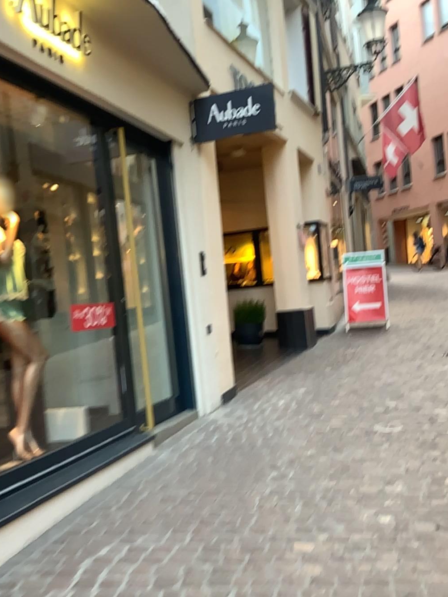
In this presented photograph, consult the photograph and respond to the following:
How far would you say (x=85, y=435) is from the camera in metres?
4.63

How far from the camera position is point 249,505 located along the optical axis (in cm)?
369

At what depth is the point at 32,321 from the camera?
14.9 feet

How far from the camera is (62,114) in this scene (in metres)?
4.61

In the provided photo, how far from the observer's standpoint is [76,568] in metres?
3.03

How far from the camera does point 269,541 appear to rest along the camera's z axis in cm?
320

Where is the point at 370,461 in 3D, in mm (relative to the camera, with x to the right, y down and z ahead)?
(878, 982, 4270)

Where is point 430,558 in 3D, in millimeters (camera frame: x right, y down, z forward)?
(854, 1078, 2932)

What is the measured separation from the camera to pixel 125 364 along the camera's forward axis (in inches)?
194

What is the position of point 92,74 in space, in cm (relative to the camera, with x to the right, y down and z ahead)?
(-81, -138, 444)

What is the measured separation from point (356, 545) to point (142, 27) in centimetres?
342

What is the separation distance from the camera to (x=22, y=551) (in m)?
3.20

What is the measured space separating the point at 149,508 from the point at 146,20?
3.01m

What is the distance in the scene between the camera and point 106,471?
14.3 feet
